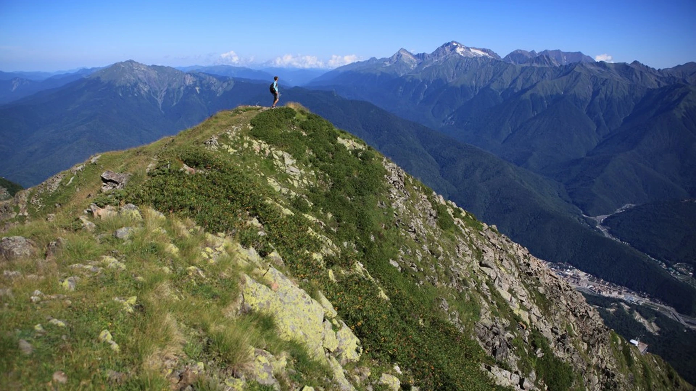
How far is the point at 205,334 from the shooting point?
24.5 ft

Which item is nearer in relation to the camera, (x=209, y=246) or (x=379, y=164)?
(x=209, y=246)

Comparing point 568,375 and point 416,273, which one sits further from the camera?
point 568,375

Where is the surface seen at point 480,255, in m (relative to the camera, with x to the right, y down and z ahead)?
(13.67, 6.15, 34.56)

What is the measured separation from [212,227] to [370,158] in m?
21.9

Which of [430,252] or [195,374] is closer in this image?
[195,374]

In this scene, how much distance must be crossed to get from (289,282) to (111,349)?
5550 mm

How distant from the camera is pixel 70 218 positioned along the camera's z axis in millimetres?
10656

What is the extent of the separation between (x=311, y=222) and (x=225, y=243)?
770 cm

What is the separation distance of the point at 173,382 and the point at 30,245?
6.16 m

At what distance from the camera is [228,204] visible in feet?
45.2

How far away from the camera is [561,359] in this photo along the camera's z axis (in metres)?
31.4

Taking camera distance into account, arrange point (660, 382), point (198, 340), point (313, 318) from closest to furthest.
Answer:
point (198, 340)
point (313, 318)
point (660, 382)

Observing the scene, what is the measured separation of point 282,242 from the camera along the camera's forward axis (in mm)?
14070

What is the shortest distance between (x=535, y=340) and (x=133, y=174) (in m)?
33.6

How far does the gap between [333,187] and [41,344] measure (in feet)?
71.2

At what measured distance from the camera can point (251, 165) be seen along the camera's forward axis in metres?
23.1

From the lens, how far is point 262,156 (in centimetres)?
2483

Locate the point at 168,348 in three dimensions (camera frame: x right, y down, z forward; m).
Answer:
(-3.54, 3.03, 6.61)

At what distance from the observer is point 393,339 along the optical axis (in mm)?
12945

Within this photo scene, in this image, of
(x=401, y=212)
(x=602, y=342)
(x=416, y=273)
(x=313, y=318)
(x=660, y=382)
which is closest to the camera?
(x=313, y=318)

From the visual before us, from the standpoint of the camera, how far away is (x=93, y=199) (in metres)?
12.5

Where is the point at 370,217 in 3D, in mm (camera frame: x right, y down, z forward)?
(1760, 1704, 26016)
